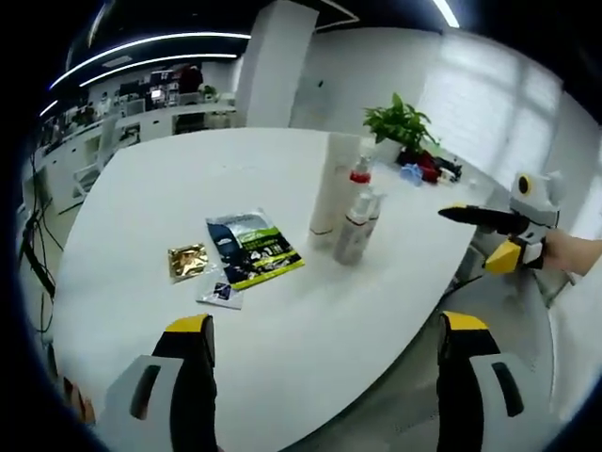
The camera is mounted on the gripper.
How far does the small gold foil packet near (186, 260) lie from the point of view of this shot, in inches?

9.6 in.

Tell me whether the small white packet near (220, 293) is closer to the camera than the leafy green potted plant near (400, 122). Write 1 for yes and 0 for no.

1

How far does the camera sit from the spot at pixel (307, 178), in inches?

21.8 in.

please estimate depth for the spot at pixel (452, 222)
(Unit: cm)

57.5 cm.

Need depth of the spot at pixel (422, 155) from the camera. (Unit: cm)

92.0 cm.

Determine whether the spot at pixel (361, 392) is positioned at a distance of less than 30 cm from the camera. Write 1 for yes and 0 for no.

1

